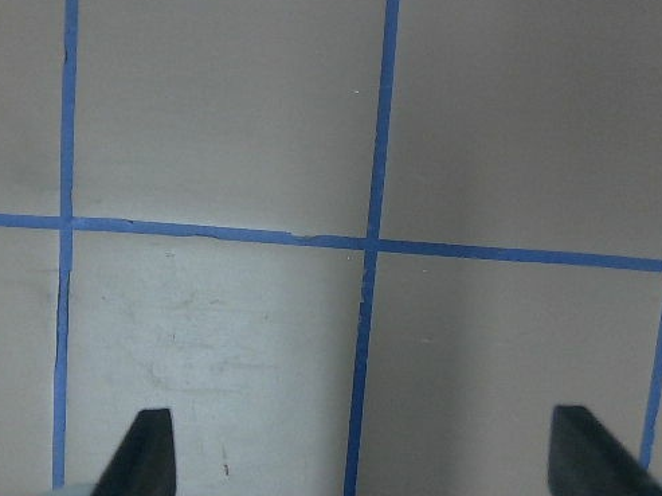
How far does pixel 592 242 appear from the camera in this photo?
497mm

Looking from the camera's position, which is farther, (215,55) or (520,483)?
(520,483)

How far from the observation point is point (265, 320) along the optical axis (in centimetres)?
49.7

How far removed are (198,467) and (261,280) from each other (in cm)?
16.5

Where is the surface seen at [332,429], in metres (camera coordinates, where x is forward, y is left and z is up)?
(0.509, -0.001, -0.148)

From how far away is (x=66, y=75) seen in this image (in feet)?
1.55

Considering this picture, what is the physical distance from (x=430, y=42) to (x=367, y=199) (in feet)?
0.41

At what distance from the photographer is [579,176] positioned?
0.49 meters

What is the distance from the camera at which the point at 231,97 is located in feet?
1.56

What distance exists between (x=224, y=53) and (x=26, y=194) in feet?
0.62

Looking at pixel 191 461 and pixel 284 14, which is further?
pixel 191 461

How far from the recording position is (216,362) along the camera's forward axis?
1.640 feet

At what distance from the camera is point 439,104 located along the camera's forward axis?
1.580 ft

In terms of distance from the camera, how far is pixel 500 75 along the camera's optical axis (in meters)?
0.48

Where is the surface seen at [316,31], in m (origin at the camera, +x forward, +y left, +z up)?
(0.473, 0.011, 0.161)

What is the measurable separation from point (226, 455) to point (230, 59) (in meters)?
0.31

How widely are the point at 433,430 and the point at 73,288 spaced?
12.23 inches

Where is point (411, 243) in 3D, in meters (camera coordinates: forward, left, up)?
(0.493, -0.063, 0.003)

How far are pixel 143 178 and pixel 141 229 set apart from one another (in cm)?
3.9

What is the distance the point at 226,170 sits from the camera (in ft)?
1.58

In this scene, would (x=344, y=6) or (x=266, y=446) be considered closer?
(x=344, y=6)
